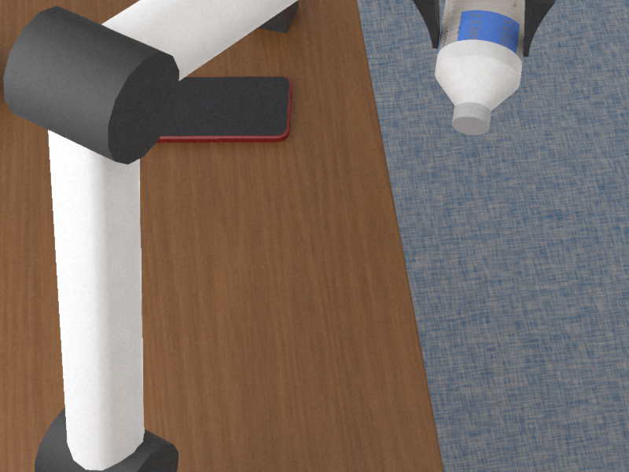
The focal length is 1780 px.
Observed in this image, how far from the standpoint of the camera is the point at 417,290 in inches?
93.37

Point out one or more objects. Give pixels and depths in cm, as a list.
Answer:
- phone [230, 110]: 155.5 cm

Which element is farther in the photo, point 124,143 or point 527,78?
point 527,78

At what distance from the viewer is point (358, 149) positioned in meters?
1.53

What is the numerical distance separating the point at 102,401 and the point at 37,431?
294 millimetres

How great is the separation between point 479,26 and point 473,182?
3.501 feet

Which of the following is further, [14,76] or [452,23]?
[452,23]

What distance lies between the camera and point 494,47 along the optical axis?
1.42 metres

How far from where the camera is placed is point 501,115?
100.98 inches

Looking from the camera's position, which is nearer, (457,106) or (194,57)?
(194,57)

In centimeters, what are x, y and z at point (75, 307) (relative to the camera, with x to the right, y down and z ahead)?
(-13.9, 4.1, 103.6)

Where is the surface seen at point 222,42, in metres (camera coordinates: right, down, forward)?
(-0.052, -0.108, 0.999)

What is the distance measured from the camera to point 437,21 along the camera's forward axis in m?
1.43

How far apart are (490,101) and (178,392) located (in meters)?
0.34

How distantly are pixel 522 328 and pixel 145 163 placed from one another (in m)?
0.92

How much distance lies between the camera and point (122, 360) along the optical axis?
1.07 metres

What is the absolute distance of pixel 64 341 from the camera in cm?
107.0

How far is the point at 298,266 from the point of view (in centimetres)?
145.3
